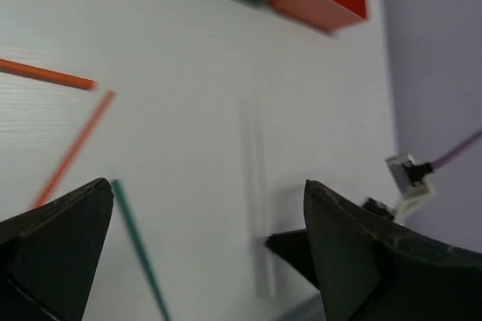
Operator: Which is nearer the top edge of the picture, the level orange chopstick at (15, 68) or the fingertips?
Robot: The level orange chopstick at (15, 68)
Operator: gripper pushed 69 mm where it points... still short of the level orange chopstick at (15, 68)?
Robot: Yes
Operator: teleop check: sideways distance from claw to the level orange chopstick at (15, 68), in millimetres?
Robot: 140 mm left
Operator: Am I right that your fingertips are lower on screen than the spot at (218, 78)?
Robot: Yes
